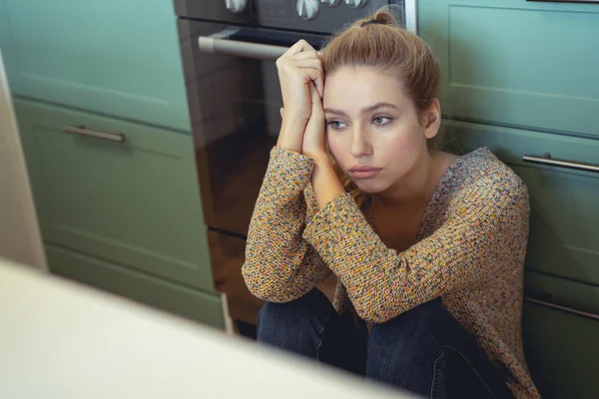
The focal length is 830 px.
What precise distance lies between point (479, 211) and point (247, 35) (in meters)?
0.58

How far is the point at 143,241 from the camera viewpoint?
2.00 meters

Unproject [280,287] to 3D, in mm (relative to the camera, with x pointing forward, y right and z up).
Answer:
(1344, -32, -144)

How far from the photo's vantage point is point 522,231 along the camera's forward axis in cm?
133

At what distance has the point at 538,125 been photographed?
135 centimetres

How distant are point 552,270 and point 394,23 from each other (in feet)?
1.69

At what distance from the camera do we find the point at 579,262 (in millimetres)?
1413

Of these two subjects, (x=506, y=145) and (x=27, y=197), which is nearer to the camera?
(x=506, y=145)

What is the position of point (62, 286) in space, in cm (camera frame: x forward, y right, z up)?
(57, -16, -6)

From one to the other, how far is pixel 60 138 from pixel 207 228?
0.45 m

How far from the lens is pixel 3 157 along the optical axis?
83.9 inches

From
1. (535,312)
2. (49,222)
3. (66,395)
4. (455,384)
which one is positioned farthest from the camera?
(49,222)

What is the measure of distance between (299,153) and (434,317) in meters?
0.34

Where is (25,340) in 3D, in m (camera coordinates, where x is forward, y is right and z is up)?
(0.55, -0.18, -0.09)

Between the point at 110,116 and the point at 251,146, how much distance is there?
0.41m

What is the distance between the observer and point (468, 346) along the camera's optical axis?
4.16 ft

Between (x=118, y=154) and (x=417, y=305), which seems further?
(x=118, y=154)

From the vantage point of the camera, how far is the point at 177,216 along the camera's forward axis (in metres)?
1.90

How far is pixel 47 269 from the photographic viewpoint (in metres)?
2.27

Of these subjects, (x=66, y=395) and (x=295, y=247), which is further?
(x=295, y=247)

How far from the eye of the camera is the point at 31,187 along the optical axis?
217 centimetres

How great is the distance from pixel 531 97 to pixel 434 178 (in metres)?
0.20

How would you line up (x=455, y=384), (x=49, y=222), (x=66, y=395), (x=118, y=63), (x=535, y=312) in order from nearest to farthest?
(x=66, y=395) → (x=455, y=384) → (x=535, y=312) → (x=118, y=63) → (x=49, y=222)
